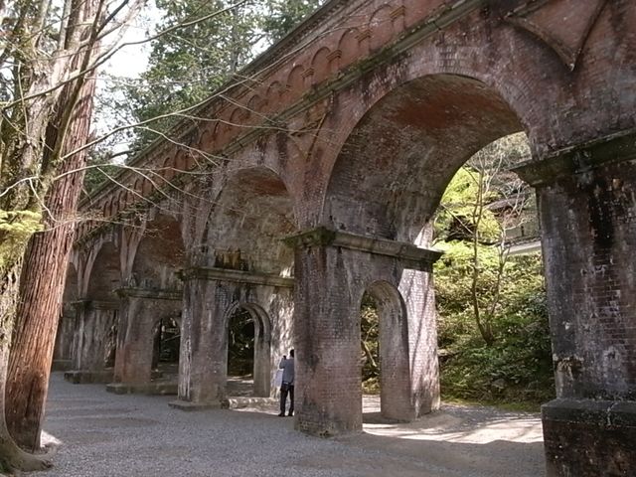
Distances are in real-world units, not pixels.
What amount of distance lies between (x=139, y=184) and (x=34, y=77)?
1236 cm

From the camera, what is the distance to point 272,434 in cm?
964

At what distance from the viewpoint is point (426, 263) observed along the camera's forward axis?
12.0m

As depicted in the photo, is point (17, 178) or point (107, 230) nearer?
point (17, 178)

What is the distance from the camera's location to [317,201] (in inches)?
414

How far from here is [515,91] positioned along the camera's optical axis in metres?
7.32

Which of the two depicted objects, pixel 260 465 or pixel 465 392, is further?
pixel 465 392

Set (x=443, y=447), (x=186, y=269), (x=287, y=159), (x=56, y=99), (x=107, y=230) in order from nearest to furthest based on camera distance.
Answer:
(x=56, y=99), (x=443, y=447), (x=287, y=159), (x=186, y=269), (x=107, y=230)

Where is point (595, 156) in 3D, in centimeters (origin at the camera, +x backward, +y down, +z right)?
(-600, -96, 324)

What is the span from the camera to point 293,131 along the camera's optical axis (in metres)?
11.0

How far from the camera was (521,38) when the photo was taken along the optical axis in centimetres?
738

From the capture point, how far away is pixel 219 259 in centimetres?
1445

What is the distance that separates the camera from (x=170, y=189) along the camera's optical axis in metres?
16.5

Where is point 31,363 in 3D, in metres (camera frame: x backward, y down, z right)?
(-6.98, 1.69, -3.89)

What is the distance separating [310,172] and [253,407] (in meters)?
6.97

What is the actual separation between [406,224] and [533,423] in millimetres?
4896

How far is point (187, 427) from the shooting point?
1048 centimetres

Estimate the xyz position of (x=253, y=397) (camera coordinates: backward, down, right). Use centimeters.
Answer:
(-1469, 455, -183)

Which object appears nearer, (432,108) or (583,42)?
(583,42)

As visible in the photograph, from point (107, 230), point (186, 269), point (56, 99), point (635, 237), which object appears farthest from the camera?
point (107, 230)

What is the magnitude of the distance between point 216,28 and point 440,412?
12120mm

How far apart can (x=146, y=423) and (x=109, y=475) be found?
4759mm

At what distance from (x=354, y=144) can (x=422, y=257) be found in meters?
3.32
